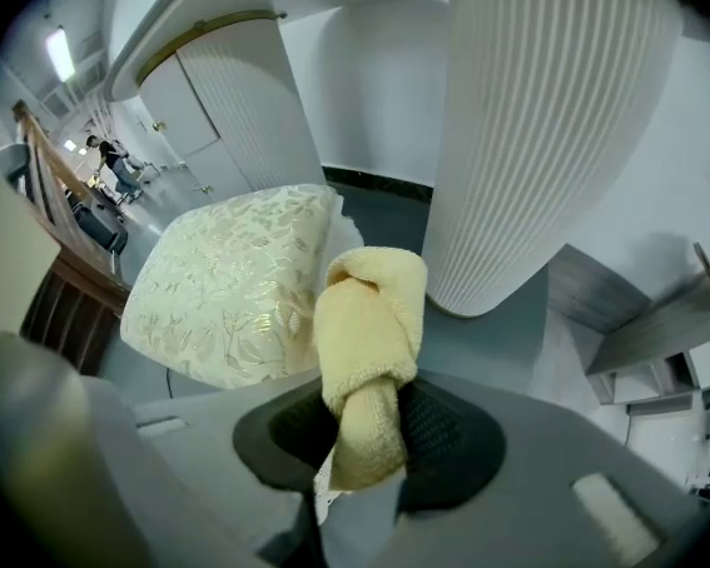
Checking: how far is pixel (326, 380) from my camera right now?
About 8.3 cm.
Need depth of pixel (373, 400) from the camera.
About 7.4 cm.
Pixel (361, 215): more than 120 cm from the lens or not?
Nope.
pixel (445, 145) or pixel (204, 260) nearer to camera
Pixel (204, 260).
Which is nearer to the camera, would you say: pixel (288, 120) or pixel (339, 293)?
Pixel (339, 293).
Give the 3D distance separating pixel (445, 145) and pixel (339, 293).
About 30.6 cm.
